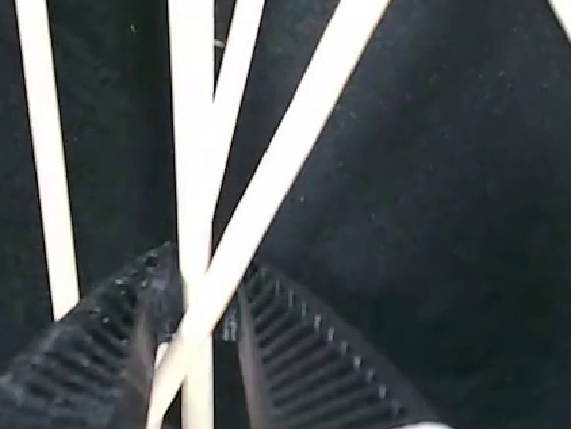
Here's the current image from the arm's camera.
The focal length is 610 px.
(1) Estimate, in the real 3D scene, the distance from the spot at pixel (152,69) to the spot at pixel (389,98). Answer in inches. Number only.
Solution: 2.0
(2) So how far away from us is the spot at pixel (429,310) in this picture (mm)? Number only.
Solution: 147
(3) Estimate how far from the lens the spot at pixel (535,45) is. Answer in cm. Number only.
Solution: 13.6
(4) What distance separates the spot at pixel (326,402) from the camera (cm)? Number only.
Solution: 9.2
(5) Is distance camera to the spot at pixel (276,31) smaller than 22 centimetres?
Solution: Yes.
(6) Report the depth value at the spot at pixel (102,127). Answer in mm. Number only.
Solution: 129
